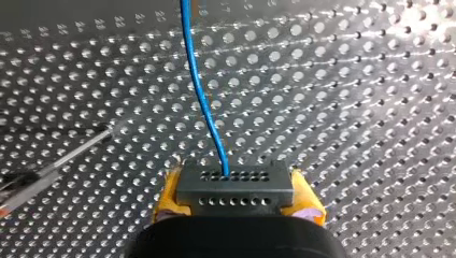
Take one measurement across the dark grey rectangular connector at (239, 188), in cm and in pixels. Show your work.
True span ≈ 4.0 cm
Opposite edges: (178, 187), (292, 189)
Span in pixels = sqrt((292 - 178)^2 + (189 - 187)^2) = 114 px
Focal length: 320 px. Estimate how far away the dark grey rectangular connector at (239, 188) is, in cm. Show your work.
Depth = focal length * true span / span in pixels = 320 * 4.0 / 114 = 11.2 cm
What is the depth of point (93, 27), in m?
0.307
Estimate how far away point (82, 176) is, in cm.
36.6
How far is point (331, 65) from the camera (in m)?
0.289
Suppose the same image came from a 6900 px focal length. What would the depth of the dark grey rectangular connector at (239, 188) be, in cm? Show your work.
Depth = focal length * true span / span in pixels = 6900 * 4.0 / 114 = 242.1 cm
